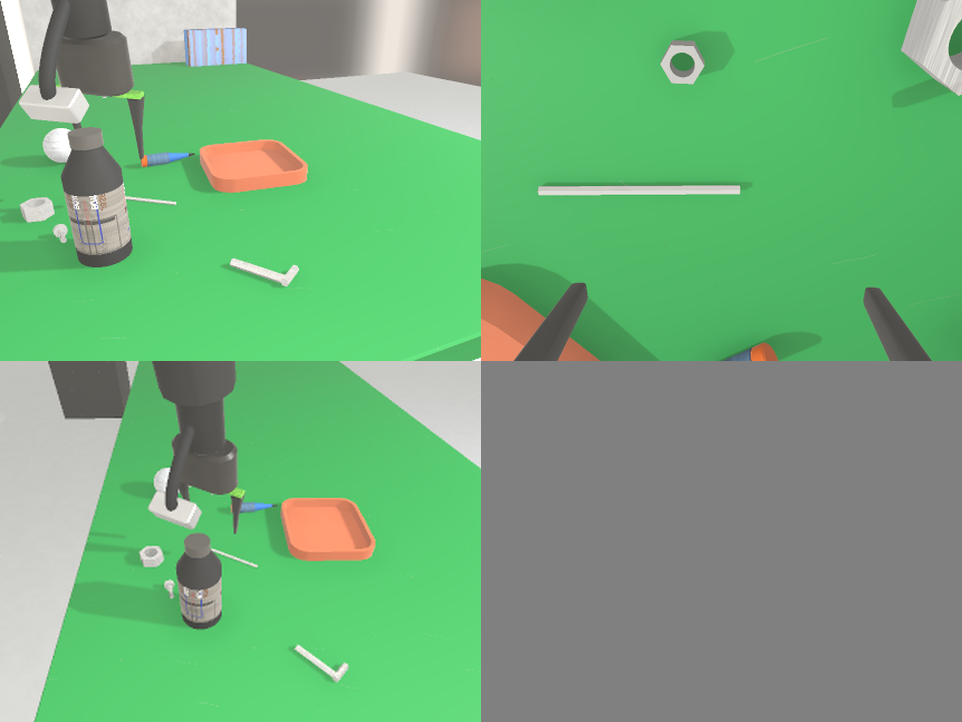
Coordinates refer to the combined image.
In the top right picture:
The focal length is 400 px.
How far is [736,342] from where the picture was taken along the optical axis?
0.230 meters

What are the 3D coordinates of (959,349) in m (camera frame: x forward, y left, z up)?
(0.242, -0.146, -0.103)

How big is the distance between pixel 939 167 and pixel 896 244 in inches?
1.72

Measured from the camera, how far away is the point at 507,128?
0.151m

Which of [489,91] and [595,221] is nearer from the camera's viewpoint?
[489,91]

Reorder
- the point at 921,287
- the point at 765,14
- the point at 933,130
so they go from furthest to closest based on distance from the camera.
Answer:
the point at 921,287 → the point at 933,130 → the point at 765,14

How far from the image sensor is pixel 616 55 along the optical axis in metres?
0.137

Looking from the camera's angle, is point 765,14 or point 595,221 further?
point 595,221

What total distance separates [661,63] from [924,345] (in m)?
0.225

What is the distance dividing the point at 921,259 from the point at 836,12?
0.433ft

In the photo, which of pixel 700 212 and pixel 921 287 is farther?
pixel 921 287

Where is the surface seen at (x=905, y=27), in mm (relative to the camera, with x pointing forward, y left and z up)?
(136, -63, 52)

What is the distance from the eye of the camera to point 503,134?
15.2 cm

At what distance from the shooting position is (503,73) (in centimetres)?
13.9

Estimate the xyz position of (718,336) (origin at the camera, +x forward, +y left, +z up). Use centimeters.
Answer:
(22.6, 0.2, -8.9)

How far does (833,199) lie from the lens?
175 millimetres

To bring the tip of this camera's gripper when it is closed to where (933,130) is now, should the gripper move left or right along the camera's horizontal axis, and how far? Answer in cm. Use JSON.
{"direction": "right", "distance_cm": 8.4}

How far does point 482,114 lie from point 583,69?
1.73 inches

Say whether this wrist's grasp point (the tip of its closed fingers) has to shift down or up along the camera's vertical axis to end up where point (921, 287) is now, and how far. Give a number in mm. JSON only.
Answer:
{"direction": "down", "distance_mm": 26}

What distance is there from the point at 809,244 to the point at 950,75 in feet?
0.311

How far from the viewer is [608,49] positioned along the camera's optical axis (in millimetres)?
136

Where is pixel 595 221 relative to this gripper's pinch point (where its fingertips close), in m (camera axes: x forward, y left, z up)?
(0.070, 0.057, 0.012)

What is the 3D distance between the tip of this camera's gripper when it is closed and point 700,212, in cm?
7.2

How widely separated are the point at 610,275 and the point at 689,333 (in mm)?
61

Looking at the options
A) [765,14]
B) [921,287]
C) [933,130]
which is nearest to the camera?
[765,14]

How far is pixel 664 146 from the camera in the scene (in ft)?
0.517

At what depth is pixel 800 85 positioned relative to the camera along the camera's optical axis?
0.146 metres
